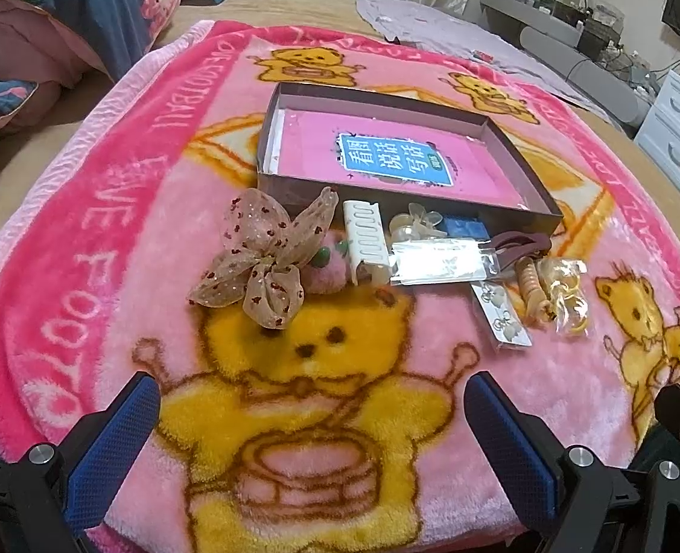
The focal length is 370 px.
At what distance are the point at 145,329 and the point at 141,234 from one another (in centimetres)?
9.3

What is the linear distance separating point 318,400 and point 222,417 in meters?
0.06

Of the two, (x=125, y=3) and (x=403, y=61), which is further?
(x=403, y=61)

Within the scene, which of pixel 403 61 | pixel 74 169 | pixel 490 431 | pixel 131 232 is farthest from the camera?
pixel 403 61

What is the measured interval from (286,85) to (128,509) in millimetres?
471

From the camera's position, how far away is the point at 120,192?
30.0 cm

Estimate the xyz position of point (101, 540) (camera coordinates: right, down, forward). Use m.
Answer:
(-0.137, 0.159, 0.144)

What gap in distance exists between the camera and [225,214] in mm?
302

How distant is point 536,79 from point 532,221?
2.768 ft

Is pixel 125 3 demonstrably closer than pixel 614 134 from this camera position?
Yes

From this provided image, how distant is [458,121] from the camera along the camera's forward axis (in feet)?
1.57

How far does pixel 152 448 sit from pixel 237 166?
0.27m

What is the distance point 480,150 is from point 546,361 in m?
0.33

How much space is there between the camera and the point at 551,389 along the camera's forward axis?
240 millimetres

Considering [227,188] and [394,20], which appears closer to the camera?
[227,188]

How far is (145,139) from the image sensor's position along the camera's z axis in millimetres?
369

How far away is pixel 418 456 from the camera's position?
0.20 metres

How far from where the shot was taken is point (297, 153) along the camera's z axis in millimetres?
379

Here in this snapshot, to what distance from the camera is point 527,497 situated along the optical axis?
6.7 centimetres

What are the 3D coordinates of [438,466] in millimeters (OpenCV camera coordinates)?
(63, 117, 204)

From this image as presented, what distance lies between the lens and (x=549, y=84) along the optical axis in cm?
89.0

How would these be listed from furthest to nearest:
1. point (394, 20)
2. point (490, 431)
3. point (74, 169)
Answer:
point (394, 20) > point (74, 169) > point (490, 431)

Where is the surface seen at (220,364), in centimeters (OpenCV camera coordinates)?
(-7.0, 5.2, 20.8)
